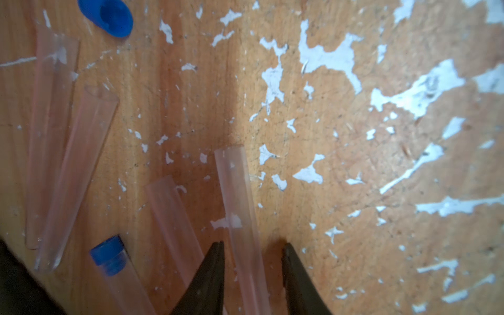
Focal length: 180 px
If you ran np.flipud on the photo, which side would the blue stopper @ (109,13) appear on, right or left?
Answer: left
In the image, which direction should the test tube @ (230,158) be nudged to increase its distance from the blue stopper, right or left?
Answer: right
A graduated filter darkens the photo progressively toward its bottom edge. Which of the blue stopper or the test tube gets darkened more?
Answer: the test tube
